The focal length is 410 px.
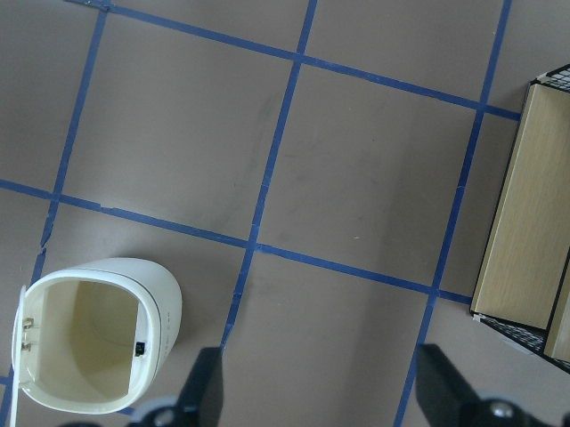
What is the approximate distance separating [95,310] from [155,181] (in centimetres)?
17.3

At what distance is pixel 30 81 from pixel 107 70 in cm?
9.2

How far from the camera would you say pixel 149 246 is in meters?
0.506

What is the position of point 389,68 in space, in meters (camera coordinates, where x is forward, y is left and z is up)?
(0.505, -0.122, 0.174)

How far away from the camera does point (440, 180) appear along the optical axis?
0.512m

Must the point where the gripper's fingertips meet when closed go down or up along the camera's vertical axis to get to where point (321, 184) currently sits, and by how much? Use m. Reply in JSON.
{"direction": "up", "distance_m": 0.092}

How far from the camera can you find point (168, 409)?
109mm

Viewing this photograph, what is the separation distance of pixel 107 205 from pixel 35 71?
181 mm

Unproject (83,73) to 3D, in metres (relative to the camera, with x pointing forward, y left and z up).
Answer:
(0.493, 0.249, 0.165)

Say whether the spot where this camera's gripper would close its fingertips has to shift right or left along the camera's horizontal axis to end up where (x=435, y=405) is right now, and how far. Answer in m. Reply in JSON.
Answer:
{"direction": "right", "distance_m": 0.035}

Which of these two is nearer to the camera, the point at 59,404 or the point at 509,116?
the point at 59,404

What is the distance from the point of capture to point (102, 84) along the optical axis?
49.6 cm

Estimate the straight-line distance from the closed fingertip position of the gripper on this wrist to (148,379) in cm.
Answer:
27.4

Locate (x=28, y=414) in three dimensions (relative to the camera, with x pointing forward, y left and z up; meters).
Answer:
(0.508, 0.326, -0.255)

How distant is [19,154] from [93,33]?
172 millimetres

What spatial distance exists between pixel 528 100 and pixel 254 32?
1.140 feet

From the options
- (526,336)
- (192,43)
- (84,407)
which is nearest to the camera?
(84,407)

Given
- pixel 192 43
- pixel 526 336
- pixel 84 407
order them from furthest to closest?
pixel 192 43 → pixel 526 336 → pixel 84 407

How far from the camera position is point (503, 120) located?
0.512m

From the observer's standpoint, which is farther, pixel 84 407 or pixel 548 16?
pixel 548 16

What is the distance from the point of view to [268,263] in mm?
511

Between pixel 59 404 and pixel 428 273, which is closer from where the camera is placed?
pixel 59 404

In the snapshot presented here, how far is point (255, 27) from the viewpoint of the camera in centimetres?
49.9

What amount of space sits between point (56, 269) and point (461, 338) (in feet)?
1.679

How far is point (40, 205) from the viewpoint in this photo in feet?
1.640

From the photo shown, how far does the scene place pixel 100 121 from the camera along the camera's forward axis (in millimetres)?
498

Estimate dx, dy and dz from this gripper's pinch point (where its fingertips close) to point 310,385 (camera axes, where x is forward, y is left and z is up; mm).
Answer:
(358, -14, -160)
